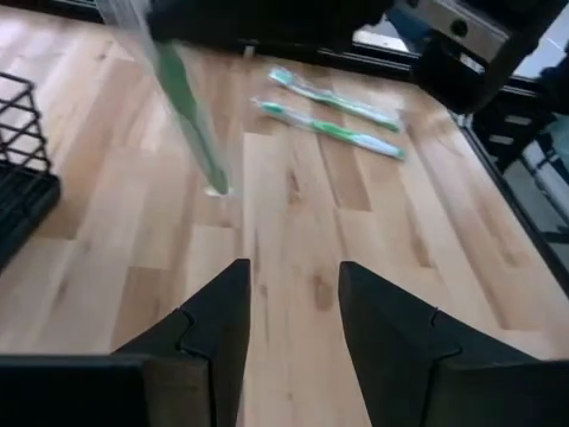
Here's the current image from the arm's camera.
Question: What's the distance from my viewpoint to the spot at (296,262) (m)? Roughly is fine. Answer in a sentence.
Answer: From the lens, the spot at (296,262) is about 0.33 meters away.

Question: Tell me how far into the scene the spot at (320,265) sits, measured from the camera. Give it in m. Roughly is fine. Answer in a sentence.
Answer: The spot at (320,265) appears at a camera distance of 0.33 meters.

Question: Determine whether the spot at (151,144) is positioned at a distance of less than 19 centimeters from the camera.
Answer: No.

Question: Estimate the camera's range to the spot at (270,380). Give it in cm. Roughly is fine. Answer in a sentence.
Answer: The spot at (270,380) lies at roughly 25 centimeters from the camera.

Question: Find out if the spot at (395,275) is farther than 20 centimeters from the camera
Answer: Yes.

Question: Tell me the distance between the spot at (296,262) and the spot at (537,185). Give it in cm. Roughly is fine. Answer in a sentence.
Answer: The segment joining the spot at (296,262) and the spot at (537,185) has a length of 246 centimeters.

